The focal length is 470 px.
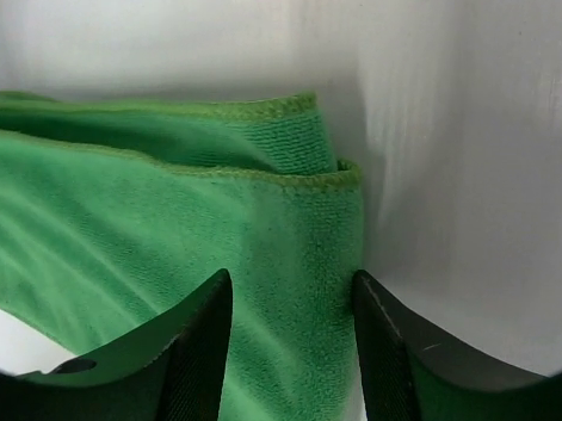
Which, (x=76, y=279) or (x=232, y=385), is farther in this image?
(x=76, y=279)

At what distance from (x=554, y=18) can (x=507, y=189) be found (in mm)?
42

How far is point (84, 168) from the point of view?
20.6 cm

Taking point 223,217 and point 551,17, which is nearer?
point 551,17

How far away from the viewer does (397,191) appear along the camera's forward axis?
0.14m

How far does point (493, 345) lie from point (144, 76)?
0.17 m

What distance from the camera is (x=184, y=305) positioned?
11.2cm

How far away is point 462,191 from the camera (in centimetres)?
12.9

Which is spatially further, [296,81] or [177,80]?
[177,80]

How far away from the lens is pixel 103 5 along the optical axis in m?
0.21

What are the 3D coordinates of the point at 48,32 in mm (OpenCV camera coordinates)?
(-124, -95, 254)

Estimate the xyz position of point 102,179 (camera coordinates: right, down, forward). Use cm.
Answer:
(-7.6, -1.3, 20.2)

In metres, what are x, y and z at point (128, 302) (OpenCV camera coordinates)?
(-0.071, 0.043, 0.221)

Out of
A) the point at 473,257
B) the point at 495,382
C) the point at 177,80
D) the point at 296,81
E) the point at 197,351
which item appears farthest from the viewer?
the point at 177,80

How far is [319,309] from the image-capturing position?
150mm

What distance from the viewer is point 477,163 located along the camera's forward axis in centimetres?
12.4

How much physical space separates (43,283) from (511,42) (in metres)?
0.27

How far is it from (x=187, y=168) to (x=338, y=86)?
0.06 metres

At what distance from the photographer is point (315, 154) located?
0.15 meters

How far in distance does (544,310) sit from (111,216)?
172 millimetres

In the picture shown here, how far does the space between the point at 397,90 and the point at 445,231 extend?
0.143 feet

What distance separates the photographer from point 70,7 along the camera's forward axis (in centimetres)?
23.4

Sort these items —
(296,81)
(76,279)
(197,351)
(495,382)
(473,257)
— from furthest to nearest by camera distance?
(76,279)
(296,81)
(473,257)
(197,351)
(495,382)
